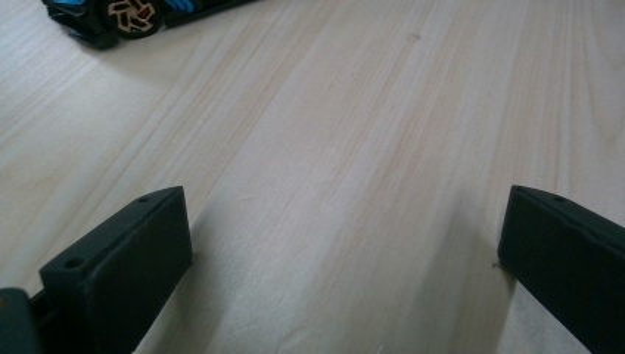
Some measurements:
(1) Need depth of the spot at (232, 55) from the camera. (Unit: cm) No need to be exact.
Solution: 13 cm
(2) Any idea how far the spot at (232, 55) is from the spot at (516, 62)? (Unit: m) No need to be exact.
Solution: 0.12 m
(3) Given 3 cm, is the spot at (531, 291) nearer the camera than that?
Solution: no
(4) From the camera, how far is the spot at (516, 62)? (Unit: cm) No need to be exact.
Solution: 13 cm
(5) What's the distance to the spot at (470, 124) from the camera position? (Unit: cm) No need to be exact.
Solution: 12 cm
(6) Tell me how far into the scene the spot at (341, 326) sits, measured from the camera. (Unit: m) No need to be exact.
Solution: 0.09 m
